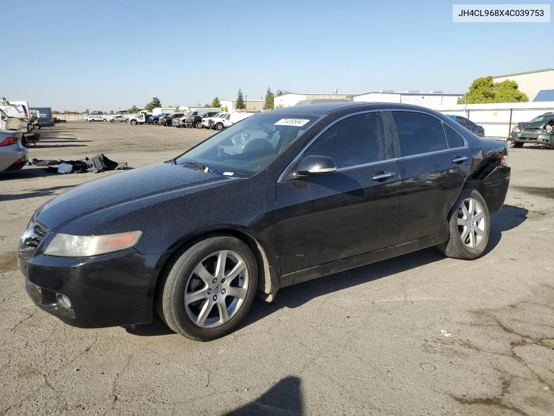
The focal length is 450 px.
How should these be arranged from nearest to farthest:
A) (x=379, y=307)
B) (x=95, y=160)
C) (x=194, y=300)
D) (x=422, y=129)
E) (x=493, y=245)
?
(x=194, y=300)
(x=379, y=307)
(x=422, y=129)
(x=493, y=245)
(x=95, y=160)

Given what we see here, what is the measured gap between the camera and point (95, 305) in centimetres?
287

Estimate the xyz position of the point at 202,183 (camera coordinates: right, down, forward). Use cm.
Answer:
(-56, -18, 338)

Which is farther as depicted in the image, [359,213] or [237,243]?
[359,213]

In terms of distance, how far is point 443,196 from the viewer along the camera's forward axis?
443cm

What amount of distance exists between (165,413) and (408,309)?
2.15 m

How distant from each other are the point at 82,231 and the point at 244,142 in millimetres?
1739

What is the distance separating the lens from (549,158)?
15461 millimetres

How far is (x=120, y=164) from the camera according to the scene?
13.4 meters

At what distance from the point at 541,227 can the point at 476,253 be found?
2068mm

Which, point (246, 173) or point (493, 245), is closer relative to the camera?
point (246, 173)

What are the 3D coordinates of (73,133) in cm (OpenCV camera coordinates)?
(-1763, -644, 3912)

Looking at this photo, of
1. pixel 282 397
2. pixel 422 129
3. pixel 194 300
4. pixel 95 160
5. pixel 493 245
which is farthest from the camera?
pixel 95 160

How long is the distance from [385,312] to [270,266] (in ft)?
3.47

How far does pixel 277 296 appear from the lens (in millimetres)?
4012

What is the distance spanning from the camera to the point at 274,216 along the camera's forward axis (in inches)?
132

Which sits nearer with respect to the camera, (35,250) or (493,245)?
(35,250)

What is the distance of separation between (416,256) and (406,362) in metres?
2.30

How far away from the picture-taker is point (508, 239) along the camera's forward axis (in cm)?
567

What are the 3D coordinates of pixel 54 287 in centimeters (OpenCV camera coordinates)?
(-142, 51, 288)

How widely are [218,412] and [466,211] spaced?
3433 millimetres

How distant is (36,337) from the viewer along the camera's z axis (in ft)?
10.8

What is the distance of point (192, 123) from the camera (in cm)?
5019
